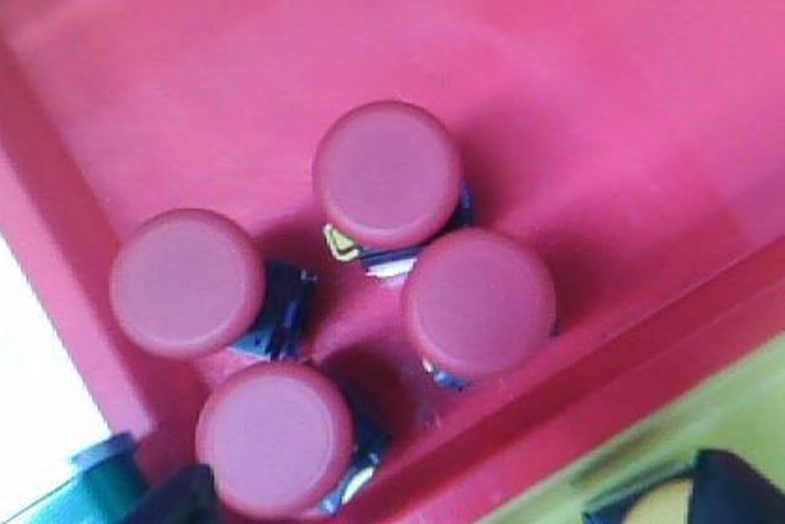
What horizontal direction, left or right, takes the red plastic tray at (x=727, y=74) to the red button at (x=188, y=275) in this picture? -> left
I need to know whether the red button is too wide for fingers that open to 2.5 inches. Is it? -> no
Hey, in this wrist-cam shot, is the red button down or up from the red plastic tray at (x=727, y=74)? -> down
